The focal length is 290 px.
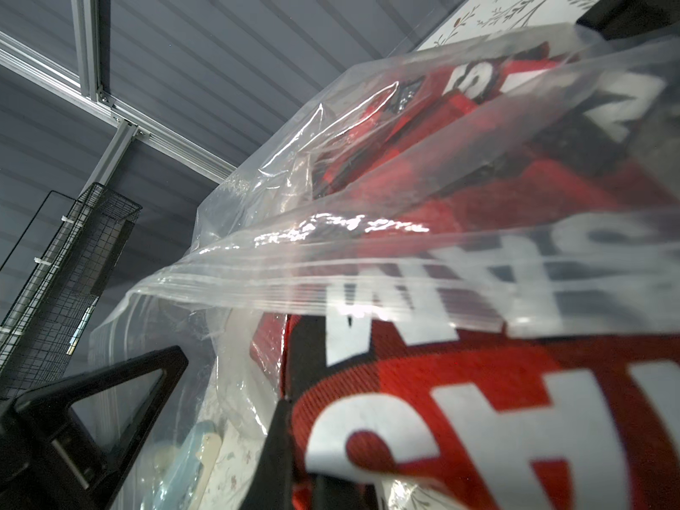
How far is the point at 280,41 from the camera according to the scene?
470mm

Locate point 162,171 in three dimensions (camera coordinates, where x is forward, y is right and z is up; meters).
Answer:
(0.675, -0.453, 0.200)

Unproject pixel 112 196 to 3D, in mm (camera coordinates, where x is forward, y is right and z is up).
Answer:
(590, -518, 123)

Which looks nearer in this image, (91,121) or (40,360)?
(40,360)

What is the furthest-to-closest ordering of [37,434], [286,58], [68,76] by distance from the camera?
[68,76], [286,58], [37,434]

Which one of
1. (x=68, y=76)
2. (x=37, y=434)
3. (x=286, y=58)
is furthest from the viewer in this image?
(x=68, y=76)

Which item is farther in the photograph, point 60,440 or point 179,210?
point 179,210

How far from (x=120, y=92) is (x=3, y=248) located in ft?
1.267

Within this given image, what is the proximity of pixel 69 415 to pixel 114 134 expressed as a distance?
28.72 inches

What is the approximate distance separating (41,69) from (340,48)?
25.79 inches

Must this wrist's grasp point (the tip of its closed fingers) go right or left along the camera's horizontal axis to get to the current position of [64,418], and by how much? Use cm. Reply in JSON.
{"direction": "left", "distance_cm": 11.1}

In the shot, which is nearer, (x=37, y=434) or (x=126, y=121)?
(x=37, y=434)

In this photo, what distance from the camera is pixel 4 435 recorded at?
9.0cm

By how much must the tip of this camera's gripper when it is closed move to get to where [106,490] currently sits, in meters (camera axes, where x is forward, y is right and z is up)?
(0.026, -0.097, -0.053)

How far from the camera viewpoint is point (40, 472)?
0.104m

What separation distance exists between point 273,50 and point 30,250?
0.587m

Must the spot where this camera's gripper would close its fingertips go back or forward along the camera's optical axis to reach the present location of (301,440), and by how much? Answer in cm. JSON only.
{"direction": "back", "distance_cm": 2.6}

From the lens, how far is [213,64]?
1.699ft

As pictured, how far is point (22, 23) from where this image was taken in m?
0.479

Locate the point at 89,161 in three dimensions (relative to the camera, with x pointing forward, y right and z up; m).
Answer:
(0.578, -0.569, 0.197)

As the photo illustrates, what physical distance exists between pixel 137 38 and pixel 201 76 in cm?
12.1

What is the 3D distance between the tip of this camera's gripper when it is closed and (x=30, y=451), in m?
0.115

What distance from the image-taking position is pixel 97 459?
0.121 m

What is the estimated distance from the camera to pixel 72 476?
0.112m

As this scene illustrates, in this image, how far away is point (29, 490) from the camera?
4.03 inches

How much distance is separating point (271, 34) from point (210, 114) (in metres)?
0.251

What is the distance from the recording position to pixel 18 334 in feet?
1.475
